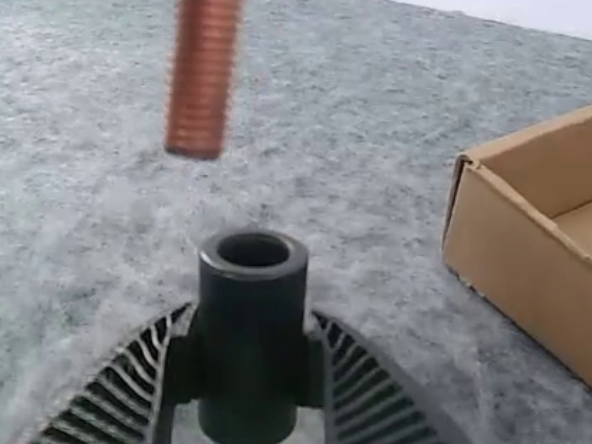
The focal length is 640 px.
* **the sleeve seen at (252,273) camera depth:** 11.3cm.
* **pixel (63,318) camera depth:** 19.4cm.
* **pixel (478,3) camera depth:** 39.4cm.
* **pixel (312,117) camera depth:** 29.2cm.
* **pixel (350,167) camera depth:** 25.9cm.
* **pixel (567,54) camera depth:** 35.1cm.
